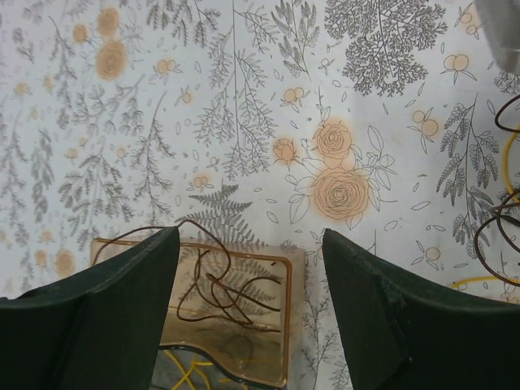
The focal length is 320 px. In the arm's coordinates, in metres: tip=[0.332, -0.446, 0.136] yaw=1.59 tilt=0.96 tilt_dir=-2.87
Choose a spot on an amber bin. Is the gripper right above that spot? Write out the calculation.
Amber bin: pixel (253, 357)
Where the gripper would land: (300, 225)
Gap right in the image ≈ -0.032 m
Gap up in the image ≈ -0.100 m
Image right, in the arm's axes = (cos(yaw), sin(yaw)) = (cos(1.59), sin(1.59)) = (-0.019, 1.000)
Image up, in the arm's axes = (-sin(yaw), cos(yaw)) = (-1.000, -0.019)
Move = gap right × image right + gap up × image up = -0.032 × (-0.019, 1.000) + (-0.100) × (-1.000, -0.019) = (0.101, -0.030) m
New position = tip + move = (0.332, -0.446) + (0.101, -0.030) = (0.433, -0.476) m
Length of the move = √(0.101² + (-0.030)²) = 0.105 m
Lined up (within 0.02 m)? 0.105 ≥ 0.02, so no
